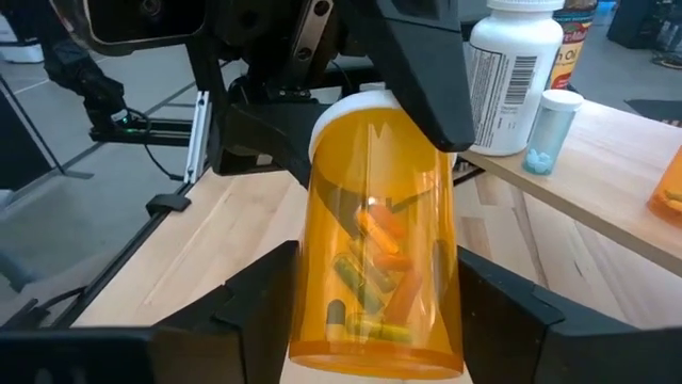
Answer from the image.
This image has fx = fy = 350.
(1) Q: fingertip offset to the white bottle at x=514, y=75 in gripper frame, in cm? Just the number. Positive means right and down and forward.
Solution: 11.8, -4.7, 17.0
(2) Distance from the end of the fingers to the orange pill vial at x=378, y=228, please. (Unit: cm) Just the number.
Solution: 2.9
